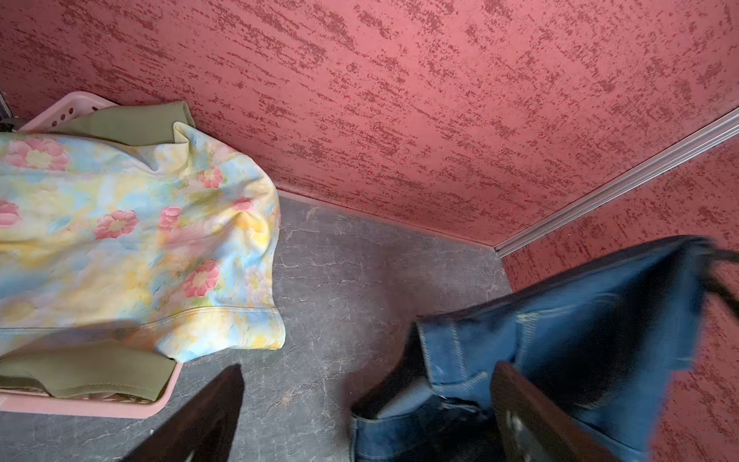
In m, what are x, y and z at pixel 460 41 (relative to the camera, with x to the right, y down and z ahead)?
(0.132, -0.246, 0.364)

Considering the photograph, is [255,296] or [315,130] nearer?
[255,296]

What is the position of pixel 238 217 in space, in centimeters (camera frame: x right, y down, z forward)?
(-19.1, -1.7, 38.9)

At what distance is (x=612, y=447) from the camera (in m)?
0.236

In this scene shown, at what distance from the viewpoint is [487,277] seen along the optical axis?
803 millimetres

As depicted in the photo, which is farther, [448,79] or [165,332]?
[448,79]

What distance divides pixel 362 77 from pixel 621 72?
431 mm

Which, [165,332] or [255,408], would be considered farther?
[255,408]

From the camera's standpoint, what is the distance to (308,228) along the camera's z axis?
1.807ft

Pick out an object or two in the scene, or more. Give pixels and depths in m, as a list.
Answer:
- olive skirt (120, 124): 0.363 m

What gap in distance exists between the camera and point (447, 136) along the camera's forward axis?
501mm

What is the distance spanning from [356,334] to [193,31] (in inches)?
19.40

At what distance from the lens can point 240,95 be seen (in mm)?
400

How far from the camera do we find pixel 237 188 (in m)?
0.414

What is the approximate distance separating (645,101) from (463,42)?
0.408 m

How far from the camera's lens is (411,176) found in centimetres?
58.7

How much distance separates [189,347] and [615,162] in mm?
914

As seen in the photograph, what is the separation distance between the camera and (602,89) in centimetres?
45.3
